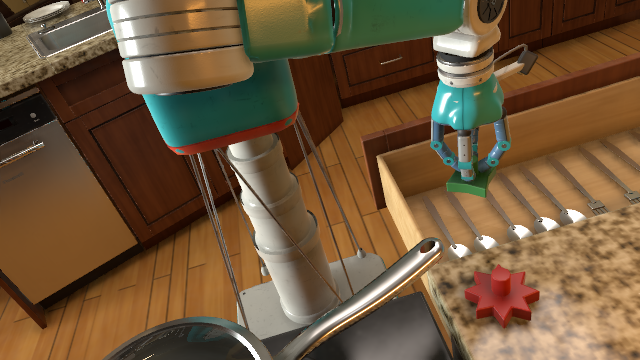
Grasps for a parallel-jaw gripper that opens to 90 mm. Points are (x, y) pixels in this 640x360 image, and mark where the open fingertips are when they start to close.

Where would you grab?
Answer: [[463, 279], [543, 310]]

